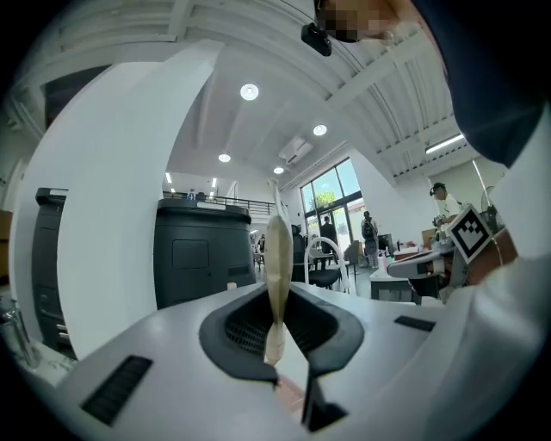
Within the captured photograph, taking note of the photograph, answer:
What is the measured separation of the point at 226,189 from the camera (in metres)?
6.05

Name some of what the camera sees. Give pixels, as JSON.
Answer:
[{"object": "toothbrush", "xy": [277, 251]}]

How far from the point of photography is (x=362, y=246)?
4.28 meters

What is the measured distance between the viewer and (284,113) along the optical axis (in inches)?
150.08

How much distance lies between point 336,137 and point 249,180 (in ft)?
14.51

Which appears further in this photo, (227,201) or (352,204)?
(227,201)

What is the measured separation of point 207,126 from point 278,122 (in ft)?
9.31

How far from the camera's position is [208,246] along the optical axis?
535 mm

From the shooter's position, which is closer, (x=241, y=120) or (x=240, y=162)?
(x=241, y=120)

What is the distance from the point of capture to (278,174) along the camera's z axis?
6.98 metres

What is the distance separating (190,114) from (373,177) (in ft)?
23.30

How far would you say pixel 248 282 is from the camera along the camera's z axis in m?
0.62

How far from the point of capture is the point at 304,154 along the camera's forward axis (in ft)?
17.84

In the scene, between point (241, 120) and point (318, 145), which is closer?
point (241, 120)

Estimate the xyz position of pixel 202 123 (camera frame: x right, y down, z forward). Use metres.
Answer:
(-2.837, -3.785, 3.965)

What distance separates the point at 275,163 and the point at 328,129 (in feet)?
9.72

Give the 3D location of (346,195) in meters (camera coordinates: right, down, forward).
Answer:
(2.930, -1.025, 4.941)

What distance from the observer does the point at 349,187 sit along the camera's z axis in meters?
4.84
